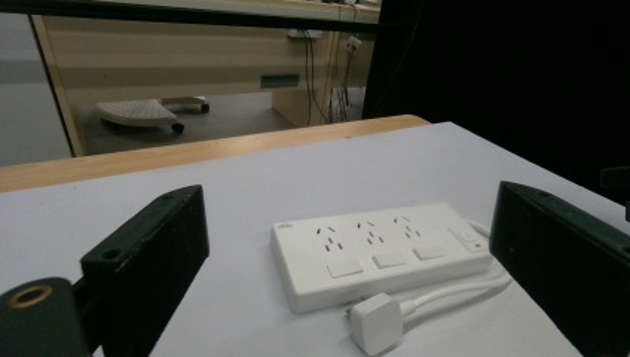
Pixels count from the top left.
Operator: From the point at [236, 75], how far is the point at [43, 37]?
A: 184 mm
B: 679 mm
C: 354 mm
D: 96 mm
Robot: B
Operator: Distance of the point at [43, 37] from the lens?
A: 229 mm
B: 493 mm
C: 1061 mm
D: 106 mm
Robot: C
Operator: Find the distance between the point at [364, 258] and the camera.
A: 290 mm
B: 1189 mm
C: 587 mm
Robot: A
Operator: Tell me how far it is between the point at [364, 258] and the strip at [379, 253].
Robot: 17 mm
